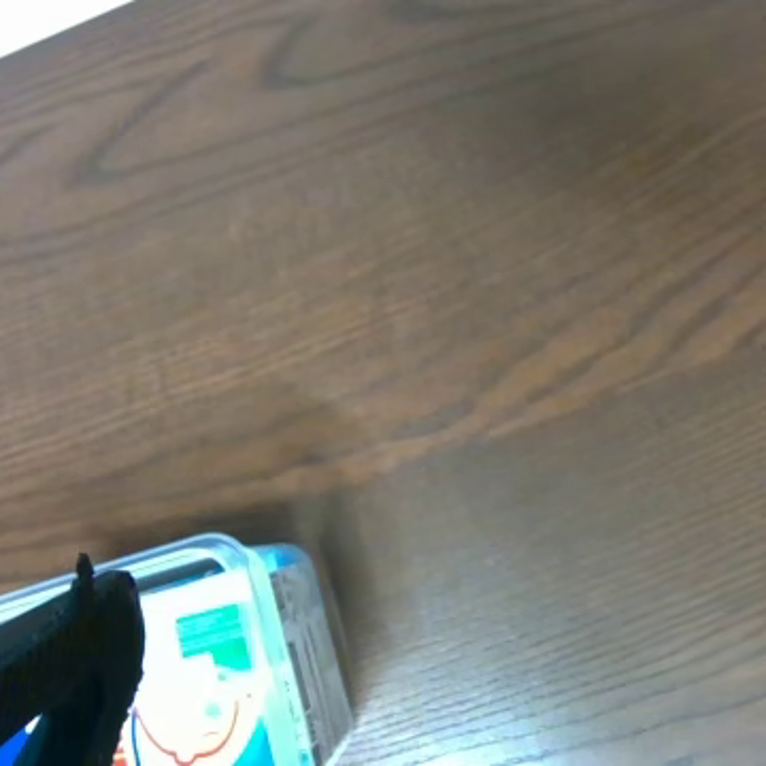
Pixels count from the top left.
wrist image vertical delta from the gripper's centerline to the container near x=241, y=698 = 20 centimeters down
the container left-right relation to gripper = left
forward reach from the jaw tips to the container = 16 centimeters
